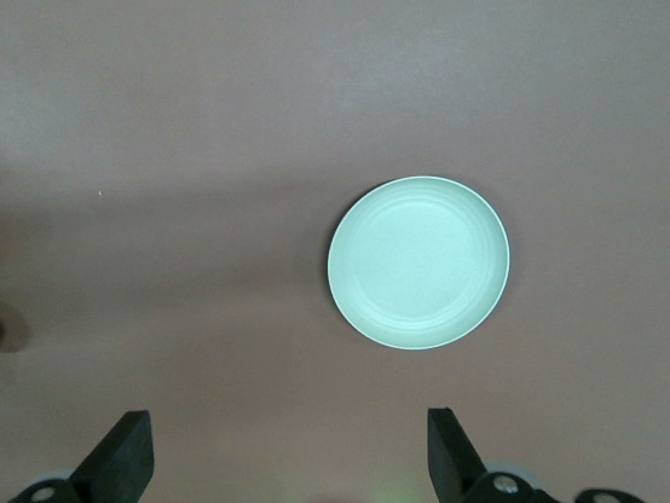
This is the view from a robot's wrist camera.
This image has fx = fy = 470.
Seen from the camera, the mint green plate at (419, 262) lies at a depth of 23.5 inches.
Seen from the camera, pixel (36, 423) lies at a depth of 25.9 inches.
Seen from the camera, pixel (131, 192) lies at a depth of 22.5 inches.
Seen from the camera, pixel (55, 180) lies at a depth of 22.3 inches.
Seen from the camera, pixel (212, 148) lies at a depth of 22.0 inches.
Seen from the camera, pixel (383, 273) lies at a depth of 23.6 inches.
